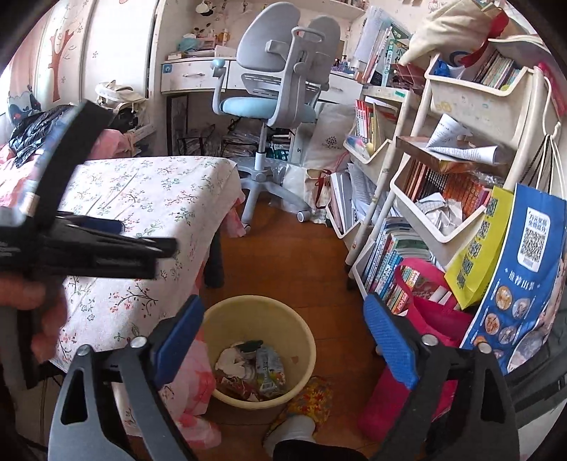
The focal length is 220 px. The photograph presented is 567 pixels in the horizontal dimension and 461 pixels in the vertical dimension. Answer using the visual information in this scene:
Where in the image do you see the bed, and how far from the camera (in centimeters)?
(152, 199), 32.2 centimeters

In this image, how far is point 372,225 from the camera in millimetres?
724

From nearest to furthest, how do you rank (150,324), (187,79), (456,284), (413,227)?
(150,324), (456,284), (413,227), (187,79)

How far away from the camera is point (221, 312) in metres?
0.389

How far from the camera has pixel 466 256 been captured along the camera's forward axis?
247 millimetres

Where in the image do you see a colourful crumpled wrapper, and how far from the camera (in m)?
[270,372], 0.417 m

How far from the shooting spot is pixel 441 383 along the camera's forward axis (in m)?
0.045

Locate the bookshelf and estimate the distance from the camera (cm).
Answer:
[461,227], 30.4 cm

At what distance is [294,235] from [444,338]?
78.7 cm

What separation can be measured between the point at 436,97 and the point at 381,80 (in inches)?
13.46

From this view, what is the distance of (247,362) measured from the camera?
46.0 centimetres

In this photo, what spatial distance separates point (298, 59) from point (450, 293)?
779mm

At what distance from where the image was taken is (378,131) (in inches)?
25.37

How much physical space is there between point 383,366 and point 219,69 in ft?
3.854

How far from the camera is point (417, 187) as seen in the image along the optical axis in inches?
19.89

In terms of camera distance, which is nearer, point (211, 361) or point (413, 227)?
point (211, 361)

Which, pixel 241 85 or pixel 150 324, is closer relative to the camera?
pixel 150 324

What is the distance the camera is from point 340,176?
85.2 centimetres

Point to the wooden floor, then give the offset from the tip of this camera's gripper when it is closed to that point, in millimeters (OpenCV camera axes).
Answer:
(284, 262), offset (1, 59, 727)

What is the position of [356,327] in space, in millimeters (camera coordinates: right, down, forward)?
(244, 297, 656)

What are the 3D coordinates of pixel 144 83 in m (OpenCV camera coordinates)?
(-0.794, -0.885, 0.809)

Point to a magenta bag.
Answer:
(425,319)
